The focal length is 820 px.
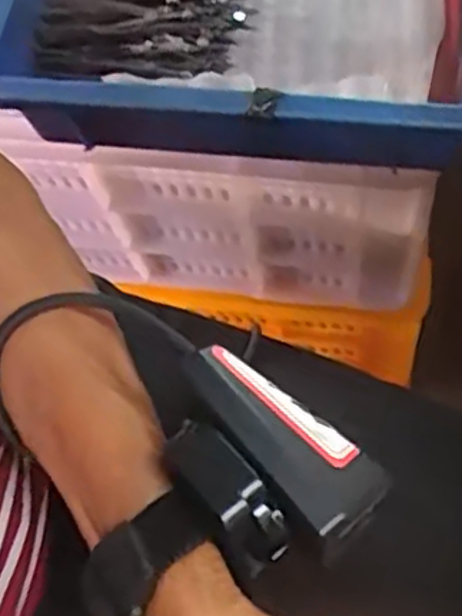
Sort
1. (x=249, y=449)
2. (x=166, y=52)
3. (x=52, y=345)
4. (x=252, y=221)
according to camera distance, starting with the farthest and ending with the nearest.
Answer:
(x=252, y=221) → (x=166, y=52) → (x=52, y=345) → (x=249, y=449)

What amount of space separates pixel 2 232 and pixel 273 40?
26.6 cm

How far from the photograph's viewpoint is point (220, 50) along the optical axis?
475 millimetres

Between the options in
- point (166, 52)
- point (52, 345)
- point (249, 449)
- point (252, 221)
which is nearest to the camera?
point (249, 449)

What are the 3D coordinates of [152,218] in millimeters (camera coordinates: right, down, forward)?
(-60, -69, 628)

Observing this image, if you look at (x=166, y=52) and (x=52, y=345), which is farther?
(x=166, y=52)

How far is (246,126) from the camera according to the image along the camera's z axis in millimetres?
426

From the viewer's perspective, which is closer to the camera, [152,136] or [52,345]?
[52,345]

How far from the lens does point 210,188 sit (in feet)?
1.869

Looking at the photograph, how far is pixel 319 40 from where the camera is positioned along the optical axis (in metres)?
0.482

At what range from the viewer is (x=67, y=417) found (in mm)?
274

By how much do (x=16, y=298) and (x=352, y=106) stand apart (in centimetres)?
19.6

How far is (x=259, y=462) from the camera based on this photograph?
0.781ft

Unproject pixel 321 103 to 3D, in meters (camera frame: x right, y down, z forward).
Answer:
(0.045, -0.103, 0.405)

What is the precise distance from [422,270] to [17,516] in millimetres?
419

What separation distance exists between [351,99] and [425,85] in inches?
4.31

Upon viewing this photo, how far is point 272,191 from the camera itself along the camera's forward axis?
56.0cm

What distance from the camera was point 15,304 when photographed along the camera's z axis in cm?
30.2

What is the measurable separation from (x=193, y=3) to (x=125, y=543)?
1.081ft

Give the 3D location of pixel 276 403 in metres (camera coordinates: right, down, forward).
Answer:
(0.014, 0.028, 0.253)

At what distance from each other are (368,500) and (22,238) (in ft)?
0.525

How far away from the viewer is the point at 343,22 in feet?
1.631

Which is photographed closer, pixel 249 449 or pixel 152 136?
pixel 249 449
